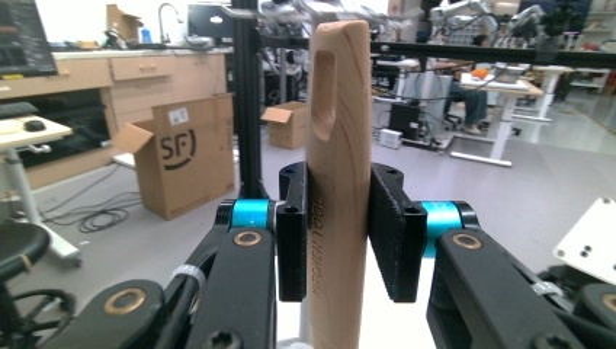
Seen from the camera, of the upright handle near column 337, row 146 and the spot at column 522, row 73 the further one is the spot at column 522, row 73.
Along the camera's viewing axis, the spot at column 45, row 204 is 6 ft out.
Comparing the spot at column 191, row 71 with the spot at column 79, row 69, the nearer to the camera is the spot at column 79, row 69.
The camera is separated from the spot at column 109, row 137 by 8 ft.
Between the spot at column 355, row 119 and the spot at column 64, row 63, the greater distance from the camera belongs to the spot at column 64, row 63.
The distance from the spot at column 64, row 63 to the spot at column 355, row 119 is 9 ft.
